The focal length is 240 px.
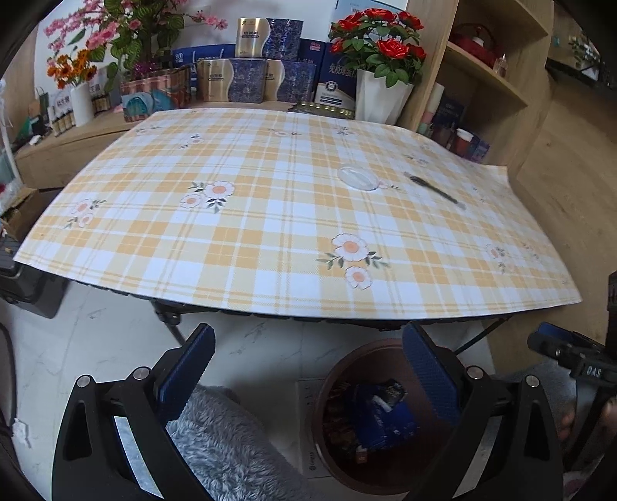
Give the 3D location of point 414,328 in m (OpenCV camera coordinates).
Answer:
(0.050, 0.033, 0.098)

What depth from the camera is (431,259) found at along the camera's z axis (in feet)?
0.85

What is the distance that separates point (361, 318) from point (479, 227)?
0.32 meters

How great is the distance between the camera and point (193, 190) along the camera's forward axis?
0.869ft

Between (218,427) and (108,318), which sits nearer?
(218,427)

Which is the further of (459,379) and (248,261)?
(248,261)

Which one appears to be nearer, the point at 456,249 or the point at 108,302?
the point at 456,249

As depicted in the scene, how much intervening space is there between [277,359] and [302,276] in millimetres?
497

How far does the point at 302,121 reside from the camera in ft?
1.63

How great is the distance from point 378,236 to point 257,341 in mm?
515

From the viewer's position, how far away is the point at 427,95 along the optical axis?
499 mm

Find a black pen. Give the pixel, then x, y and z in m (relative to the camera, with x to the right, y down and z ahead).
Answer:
(429, 185), at (0.232, -0.133, 0.395)

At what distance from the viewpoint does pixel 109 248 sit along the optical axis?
0.19 m

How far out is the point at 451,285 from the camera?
9.30 inches

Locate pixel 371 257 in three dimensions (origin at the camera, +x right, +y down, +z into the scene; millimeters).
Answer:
(67, 2, 242)

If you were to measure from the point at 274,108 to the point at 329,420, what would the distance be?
0.82m

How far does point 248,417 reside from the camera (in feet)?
0.51

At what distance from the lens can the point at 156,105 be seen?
50.2 cm

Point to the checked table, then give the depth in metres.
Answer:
(270,216), 0.255 metres
